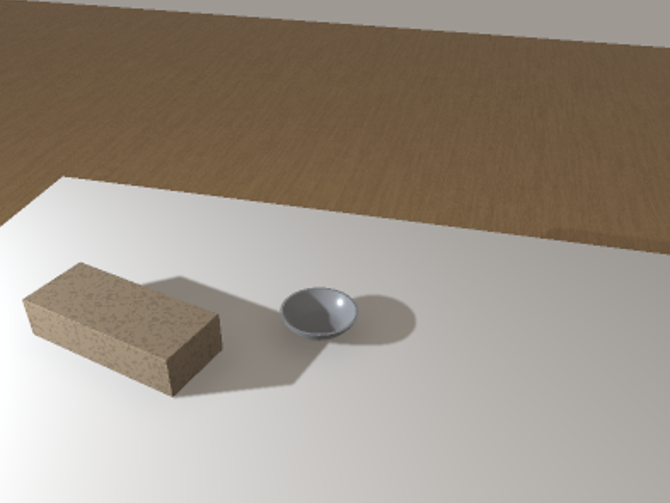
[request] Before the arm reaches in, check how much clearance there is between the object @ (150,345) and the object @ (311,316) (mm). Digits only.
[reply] 65
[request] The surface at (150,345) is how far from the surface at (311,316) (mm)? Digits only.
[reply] 186
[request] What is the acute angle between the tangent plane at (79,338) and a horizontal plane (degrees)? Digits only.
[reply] 90
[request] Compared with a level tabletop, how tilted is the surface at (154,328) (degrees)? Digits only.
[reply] 0
